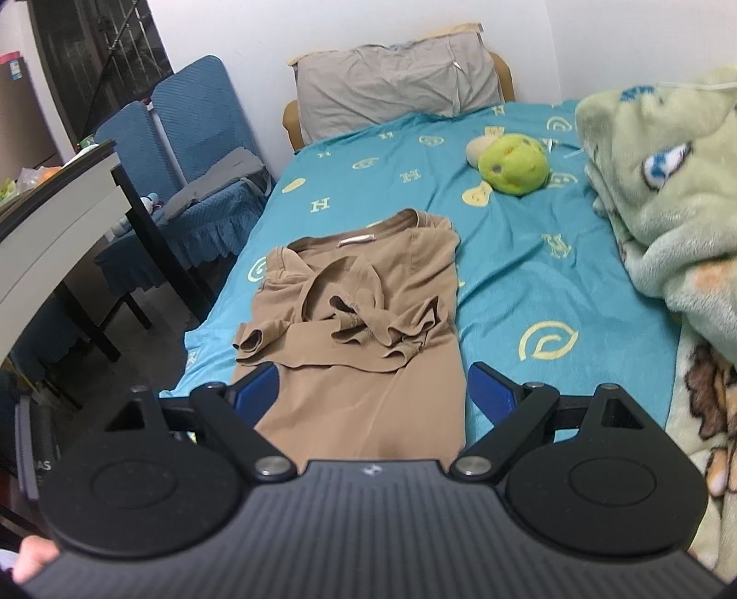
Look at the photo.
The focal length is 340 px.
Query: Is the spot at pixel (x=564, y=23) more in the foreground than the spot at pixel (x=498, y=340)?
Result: no
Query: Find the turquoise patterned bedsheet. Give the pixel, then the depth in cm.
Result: (x=521, y=277), 39.0 cm
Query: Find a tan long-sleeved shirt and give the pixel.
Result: (x=369, y=323)
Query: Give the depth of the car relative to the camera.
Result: not in this picture
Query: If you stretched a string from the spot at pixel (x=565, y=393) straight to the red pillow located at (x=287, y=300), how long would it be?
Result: not in this picture
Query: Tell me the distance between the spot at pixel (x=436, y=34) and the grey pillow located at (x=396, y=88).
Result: approx. 29.1 cm
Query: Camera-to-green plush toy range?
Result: approx. 53.0 cm
